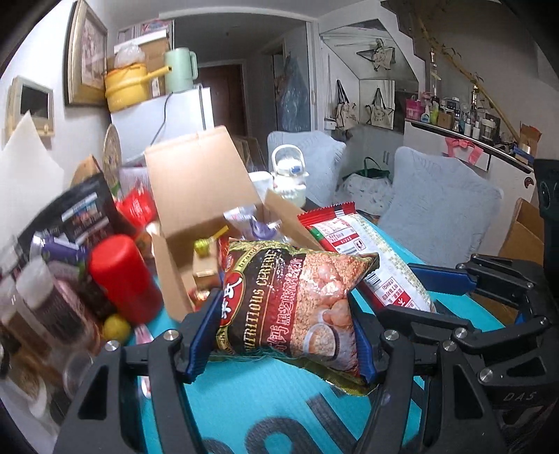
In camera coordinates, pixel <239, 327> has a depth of 9 centimetres.
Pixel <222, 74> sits 289 centimetres from the camera.
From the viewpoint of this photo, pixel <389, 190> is 176 centimetres away.
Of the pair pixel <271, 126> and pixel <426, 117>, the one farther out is pixel <271, 126>.
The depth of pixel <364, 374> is 7 centimetres.
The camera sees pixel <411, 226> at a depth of 66 centimetres.
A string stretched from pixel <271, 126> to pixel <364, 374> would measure 342 centimetres.
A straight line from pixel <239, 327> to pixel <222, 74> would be 415 centimetres long.
